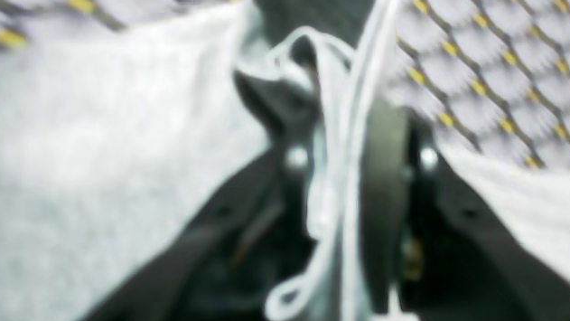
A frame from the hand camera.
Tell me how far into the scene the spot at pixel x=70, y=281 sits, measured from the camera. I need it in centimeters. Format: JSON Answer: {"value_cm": 18.1}
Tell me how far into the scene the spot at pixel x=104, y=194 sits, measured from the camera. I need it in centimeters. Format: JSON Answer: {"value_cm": 18.6}
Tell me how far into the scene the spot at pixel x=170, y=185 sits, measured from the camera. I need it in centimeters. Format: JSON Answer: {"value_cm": 18.0}
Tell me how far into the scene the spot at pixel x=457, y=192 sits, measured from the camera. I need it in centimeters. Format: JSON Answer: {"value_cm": 8.8}
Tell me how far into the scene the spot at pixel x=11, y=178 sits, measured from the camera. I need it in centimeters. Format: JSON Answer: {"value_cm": 18.3}
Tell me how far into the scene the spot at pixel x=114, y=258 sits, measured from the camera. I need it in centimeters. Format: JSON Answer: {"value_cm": 18.2}
